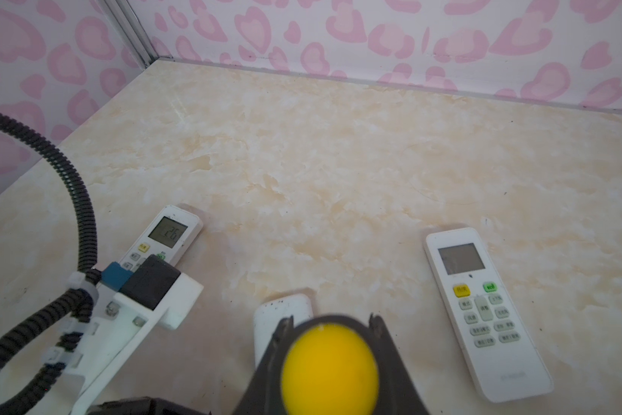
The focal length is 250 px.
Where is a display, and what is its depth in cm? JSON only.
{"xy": [460, 257], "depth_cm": 24.9}
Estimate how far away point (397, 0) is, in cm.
37.5
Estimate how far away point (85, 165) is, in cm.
38.4
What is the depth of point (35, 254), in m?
0.31
